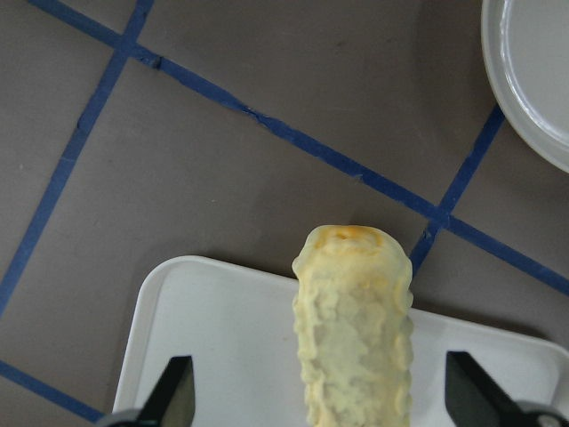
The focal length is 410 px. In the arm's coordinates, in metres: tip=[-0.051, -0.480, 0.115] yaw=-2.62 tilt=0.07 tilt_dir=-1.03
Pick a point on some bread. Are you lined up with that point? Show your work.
Bread: at (352, 269)
Where the gripper would land: (307, 309)
Error right in the picture ≈ 0.025 m
Error up in the picture ≈ 0.025 m
Picture right, in the arm's axes = (cos(yaw), sin(yaw)) = (cos(-2.62), sin(-2.62)) = (-0.867, -0.498)
Picture up, in the arm's axes = (-sin(yaw), cos(yaw)) = (0.498, -0.867)
Move = error right × picture right + error up × picture up = 0.025 × (-0.867, -0.498) + 0.025 × (0.498, -0.867) = (-0.009, -0.034) m
Goal = tip + move = (-0.051, -0.480) + (-0.009, -0.034) = (-0.060, -0.514) m
Length of the move = √((-0.009)² + (-0.034)²) = 0.035 m
Lined up (within 0.02 m)? 0.035 ≥ 0.02, so no
